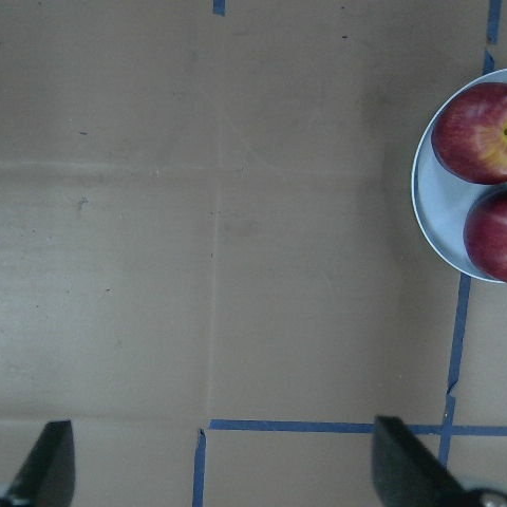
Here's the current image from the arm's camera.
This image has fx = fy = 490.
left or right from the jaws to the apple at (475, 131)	Right.
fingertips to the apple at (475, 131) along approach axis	0.213 meters.
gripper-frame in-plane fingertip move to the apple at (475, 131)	Right: 0.200 meters, up: 0.127 meters.
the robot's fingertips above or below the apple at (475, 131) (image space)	Below.
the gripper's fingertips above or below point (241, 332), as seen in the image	Below.
